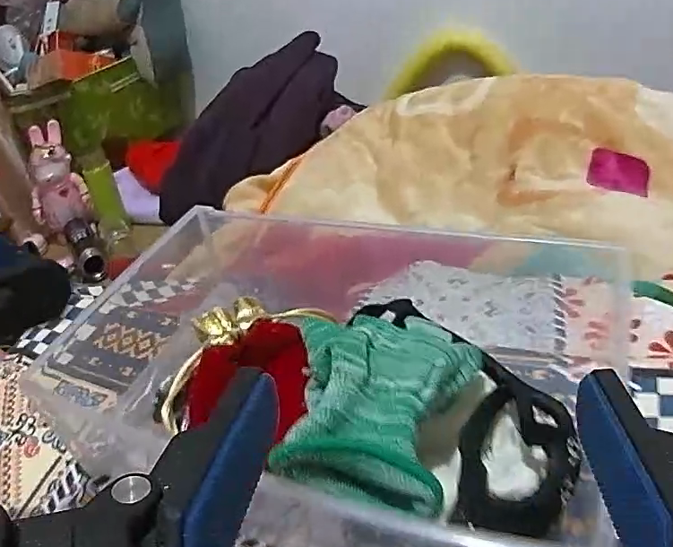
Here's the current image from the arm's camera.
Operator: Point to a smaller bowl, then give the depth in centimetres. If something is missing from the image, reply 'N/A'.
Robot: N/A
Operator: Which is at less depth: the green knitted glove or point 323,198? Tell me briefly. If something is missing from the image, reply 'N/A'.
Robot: The green knitted glove is closest.
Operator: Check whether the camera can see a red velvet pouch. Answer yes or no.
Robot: yes
